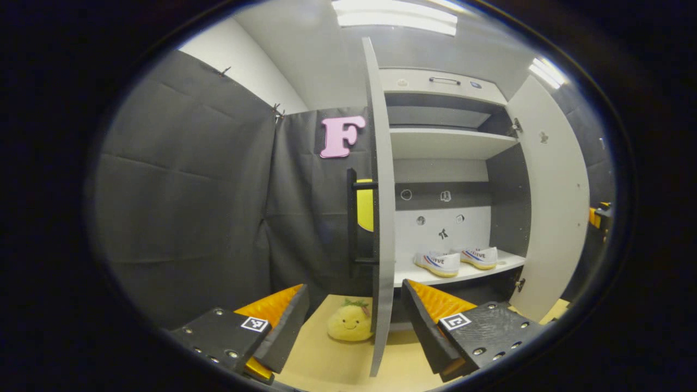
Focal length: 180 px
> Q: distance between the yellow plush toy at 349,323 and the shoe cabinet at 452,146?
0.910 m
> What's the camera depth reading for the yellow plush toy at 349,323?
0.561 m
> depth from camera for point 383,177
0.173 m
